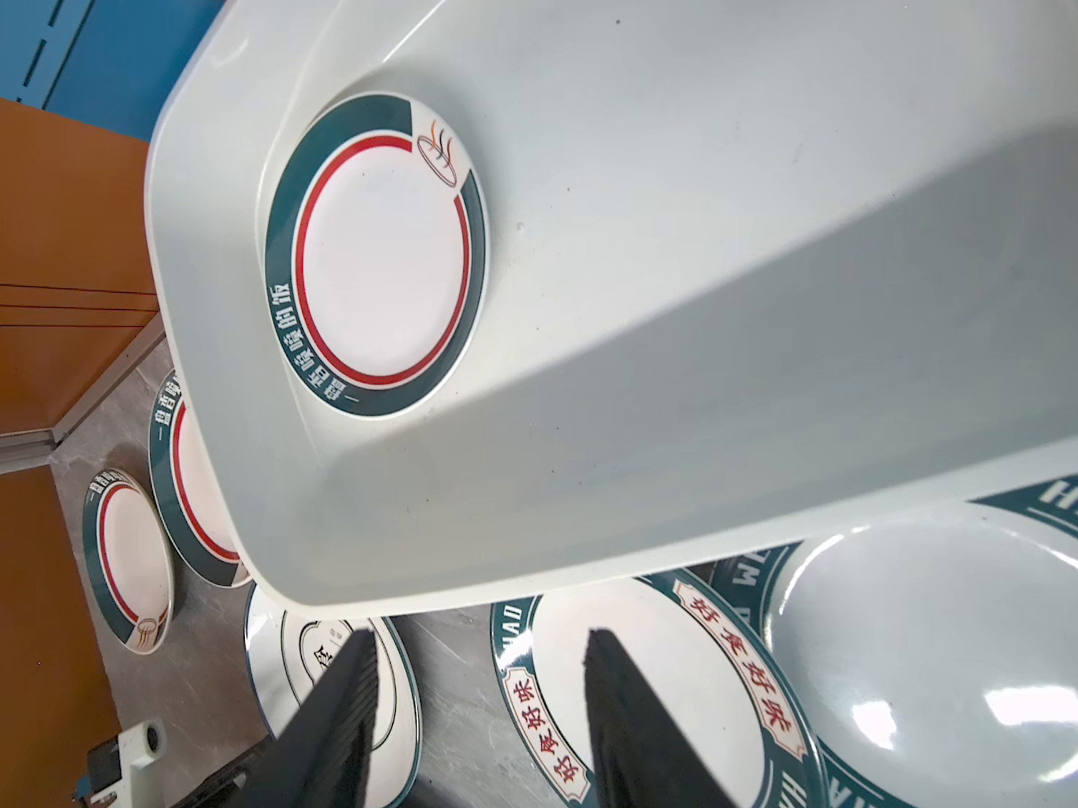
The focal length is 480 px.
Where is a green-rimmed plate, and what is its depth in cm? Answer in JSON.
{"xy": [192, 507], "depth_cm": 49.4}
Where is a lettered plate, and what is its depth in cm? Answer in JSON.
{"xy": [975, 633], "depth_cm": 20.1}
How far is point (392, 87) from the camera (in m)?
0.313
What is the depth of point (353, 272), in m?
0.338
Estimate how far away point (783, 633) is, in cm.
23.9
